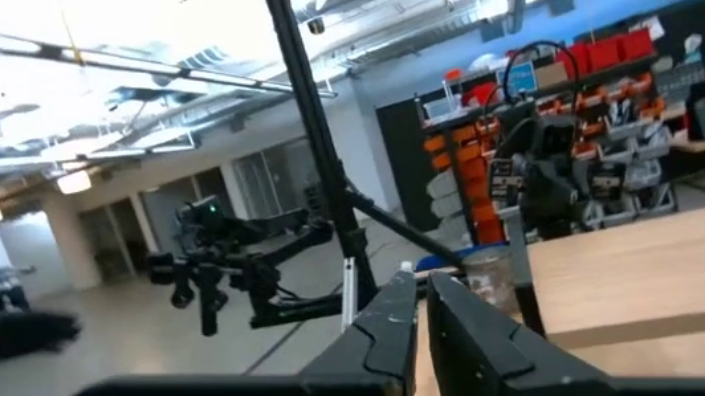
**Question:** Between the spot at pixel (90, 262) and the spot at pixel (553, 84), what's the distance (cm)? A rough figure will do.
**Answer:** around 496 cm

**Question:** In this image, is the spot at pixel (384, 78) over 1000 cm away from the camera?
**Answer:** no

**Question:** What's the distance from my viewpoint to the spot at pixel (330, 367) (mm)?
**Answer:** around 59 mm

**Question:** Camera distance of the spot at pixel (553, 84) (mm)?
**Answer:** around 2189 mm

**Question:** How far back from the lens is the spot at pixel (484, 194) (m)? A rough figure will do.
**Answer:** around 2.79 m

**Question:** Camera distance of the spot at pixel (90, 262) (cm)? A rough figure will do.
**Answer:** around 490 cm

